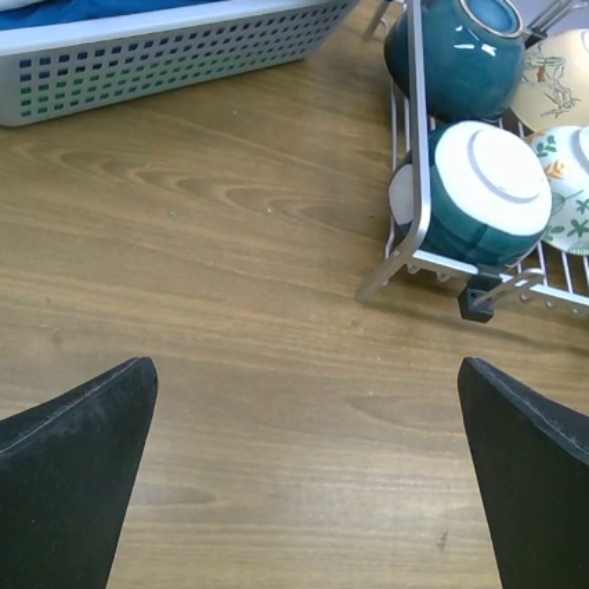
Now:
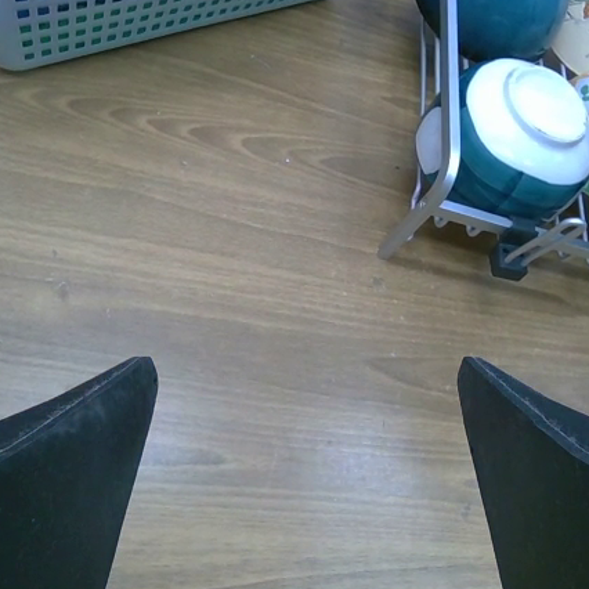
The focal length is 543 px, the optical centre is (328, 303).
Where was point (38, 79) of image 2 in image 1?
[32, 134]
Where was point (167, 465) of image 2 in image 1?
[158, 504]
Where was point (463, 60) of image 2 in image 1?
[431, 119]
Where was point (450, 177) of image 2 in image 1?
[422, 229]
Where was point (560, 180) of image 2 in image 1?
[521, 231]
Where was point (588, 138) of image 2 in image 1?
[544, 194]
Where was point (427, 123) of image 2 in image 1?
[400, 178]
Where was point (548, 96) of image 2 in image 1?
[507, 155]
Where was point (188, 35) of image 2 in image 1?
[175, 93]
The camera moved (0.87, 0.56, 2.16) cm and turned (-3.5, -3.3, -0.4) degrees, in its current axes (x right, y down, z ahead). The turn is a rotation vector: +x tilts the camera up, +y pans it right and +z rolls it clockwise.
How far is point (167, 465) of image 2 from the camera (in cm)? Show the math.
Same point in image 1: (158, 504)
Lens distortion: small
Corrected for the turn = (158, 504) rotated by (3.5, 3.3, 0.4) degrees = (194, 463)
Disparity in x = 194 − 167 = 27 px
Pixels from centre = 194 − 328 = -134 px
Depth = (focal length × move right − pixels from centre × move ahead) / disparity = (543 × 0.87 − (-134) × 2.16) / 27 = (472.41 − (-289.44)) / 27 = 761.85 / 27 = 28.2 cm
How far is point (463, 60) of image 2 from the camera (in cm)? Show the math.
Same point in image 1: (431, 119)
Lens distortion: small
Corrected for the turn = (431, 119) rotated by (3.5, 3.3, 0.4) degrees = (468, 79)
Disparity in y = 79 − 60 = 19 px
Pixels from centre = 79 − 303 = -224 px
Depth = (focal length × move down − pixels from centre × move ahead) / disparity = (543 × 0.56 − (-224) × 2.16) / 19 = (304.08 − (-483.84)) / 19 = 787.92 / 19 = 41.5 cm
